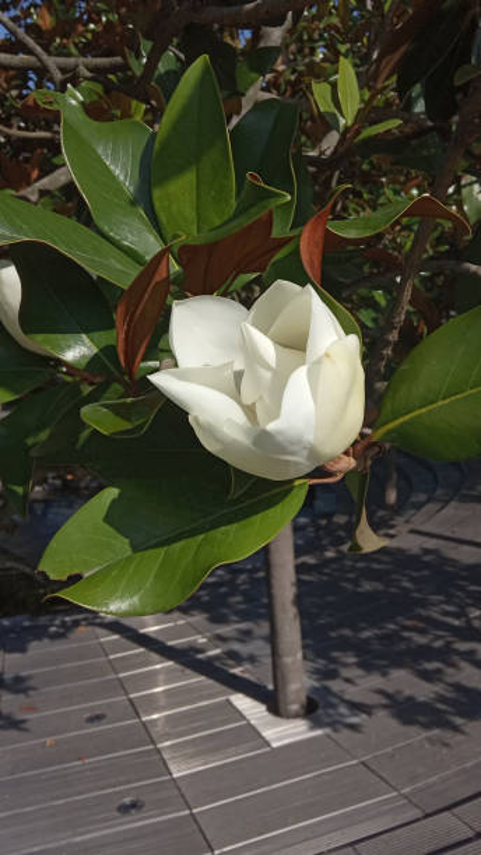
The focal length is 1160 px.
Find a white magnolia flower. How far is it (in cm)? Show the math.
Location: (267, 379)
Edges: (172, 320), (354, 435)
Size in the image = √((354 − 172)² + (435 − 320)²) = 215 px
Real size ≈ 12.3 cm
Distance from the camera = focal length × real size ÷ size in the image = 1160 × 12.3 ÷ 215 = 66.4 cm
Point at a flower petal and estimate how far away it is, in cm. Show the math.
Location: (337, 397)
Edges: (332, 458), (343, 338)
Size in the image = √((343 − 332)² + (458 − 338)²) = 121 px
Real size ≈ 6.9 cm
Distance from the camera = focal length × real size ÷ size in the image = 1160 × 6.9 ÷ 121 = 66.1 cm
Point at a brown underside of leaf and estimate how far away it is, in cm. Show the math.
Location: (141, 310)
Edges: (125, 369), (162, 249)
Size in the image = √((162 − 125)² + (369 − 249)²) = 126 px
Real size ≈ 7.9 cm
Distance from the camera = focal length × real size ÷ size in the image = 1160 × 7.9 ÷ 126 = 72.7 cm
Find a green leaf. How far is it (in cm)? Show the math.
Location: (164, 537)
Edges: (49, 573), (306, 486)
Size in the image = √((306 − 49)² + (573 − 486)²) = 271 px
Real size ≈ 17.6 cm
Distance from the camera = focal length × real size ÷ size in the image = 1160 × 17.6 ÷ 271 = 75.3 cm
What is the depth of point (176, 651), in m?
5.88
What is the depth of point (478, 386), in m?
0.74
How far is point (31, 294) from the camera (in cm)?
83.4
